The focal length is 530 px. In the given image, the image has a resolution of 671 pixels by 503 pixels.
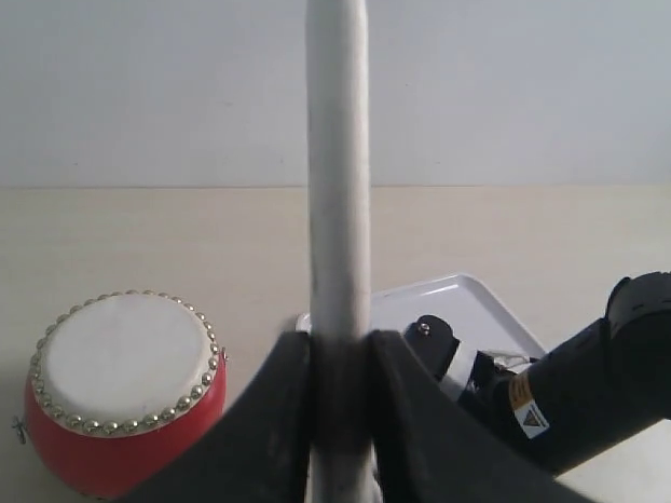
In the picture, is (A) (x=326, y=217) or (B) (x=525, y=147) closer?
(A) (x=326, y=217)

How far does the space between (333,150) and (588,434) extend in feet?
1.001

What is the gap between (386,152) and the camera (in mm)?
753

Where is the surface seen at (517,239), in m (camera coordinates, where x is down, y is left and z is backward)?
(-0.018, -0.258, -0.757)

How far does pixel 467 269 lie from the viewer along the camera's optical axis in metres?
0.684

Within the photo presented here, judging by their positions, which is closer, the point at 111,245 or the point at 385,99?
the point at 111,245

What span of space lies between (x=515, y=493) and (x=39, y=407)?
0.363m

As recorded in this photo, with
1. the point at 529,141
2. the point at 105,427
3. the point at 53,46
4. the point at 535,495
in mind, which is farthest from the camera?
the point at 529,141

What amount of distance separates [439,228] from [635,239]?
32.1 cm

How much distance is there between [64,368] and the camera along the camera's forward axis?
35.6 cm

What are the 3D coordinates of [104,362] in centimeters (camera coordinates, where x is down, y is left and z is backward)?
(7.4, 15.6, -36.4)

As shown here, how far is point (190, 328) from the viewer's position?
1.309ft

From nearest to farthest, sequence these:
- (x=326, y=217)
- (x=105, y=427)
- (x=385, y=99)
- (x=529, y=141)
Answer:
(x=326, y=217) → (x=105, y=427) → (x=385, y=99) → (x=529, y=141)

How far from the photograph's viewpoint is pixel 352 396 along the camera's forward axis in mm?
113

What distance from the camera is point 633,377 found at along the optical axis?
30.6cm

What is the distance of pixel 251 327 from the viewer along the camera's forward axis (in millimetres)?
548

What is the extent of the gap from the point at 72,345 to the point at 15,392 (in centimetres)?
12.9

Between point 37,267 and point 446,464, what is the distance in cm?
58.1

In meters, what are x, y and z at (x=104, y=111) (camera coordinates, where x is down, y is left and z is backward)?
(-0.159, 0.263, -0.602)

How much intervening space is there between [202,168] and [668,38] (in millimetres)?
677

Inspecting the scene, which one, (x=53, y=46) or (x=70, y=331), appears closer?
(x=70, y=331)

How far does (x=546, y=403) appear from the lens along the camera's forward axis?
1.144ft

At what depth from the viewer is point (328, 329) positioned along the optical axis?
0.113 meters
